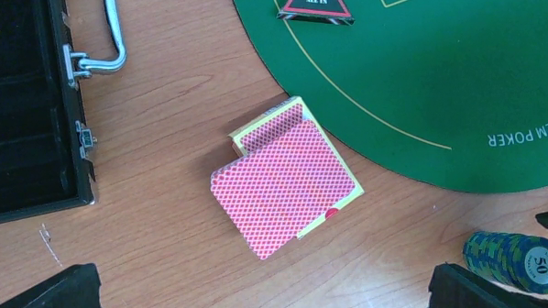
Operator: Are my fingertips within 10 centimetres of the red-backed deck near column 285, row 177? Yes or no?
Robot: no
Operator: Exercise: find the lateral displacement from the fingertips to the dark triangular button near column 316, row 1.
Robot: Close to 4.4 centimetres right.
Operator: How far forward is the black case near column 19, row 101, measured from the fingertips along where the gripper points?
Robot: 17.4 centimetres in the pointing direction.
